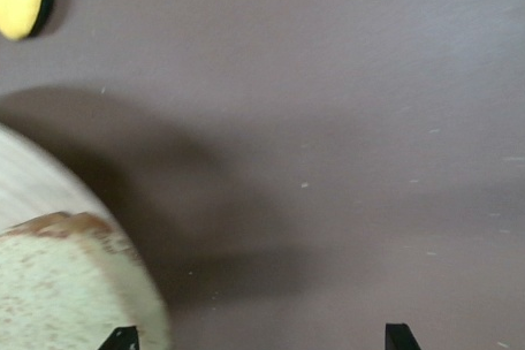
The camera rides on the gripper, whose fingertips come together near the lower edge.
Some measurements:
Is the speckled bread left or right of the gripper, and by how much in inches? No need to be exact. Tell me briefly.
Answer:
About 4 inches to the left.
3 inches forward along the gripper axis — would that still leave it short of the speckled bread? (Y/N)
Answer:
N.
